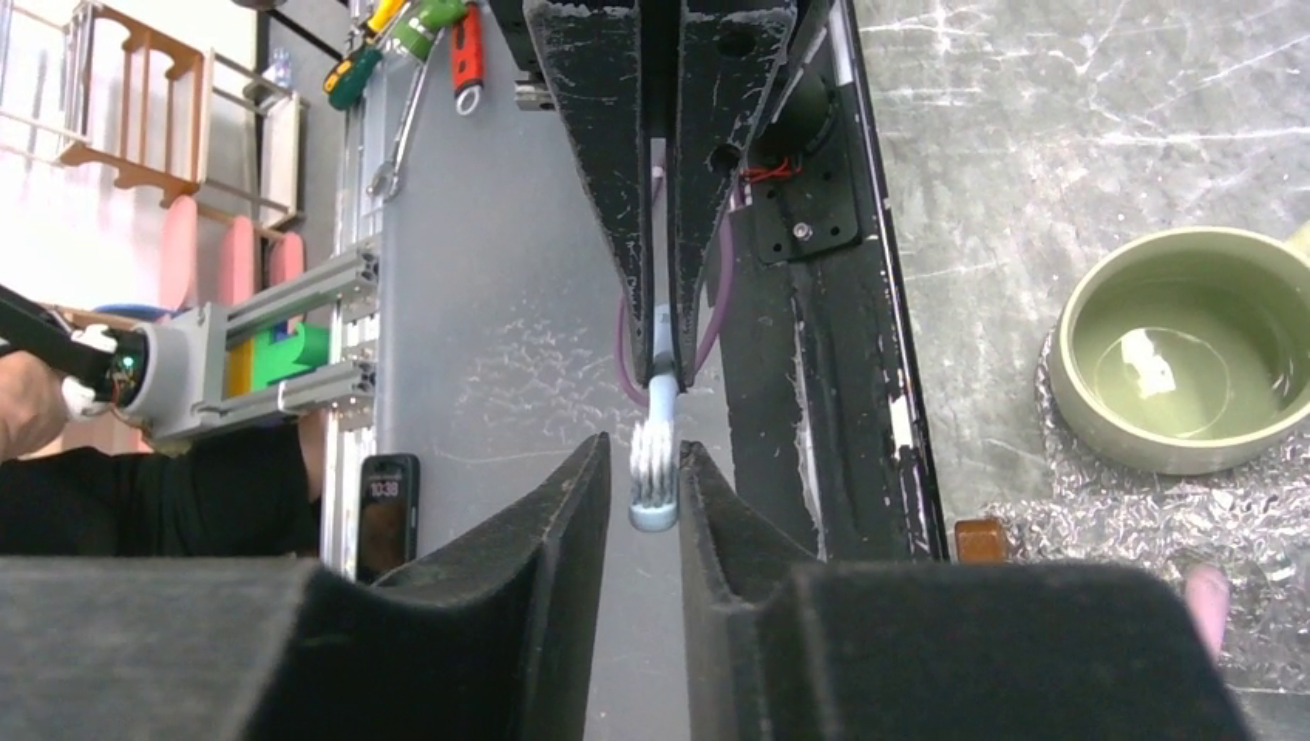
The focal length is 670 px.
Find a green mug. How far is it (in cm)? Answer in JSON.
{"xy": [1174, 453], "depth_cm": 27.0}
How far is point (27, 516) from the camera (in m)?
0.826
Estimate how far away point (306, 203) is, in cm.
236.9
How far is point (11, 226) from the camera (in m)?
1.889
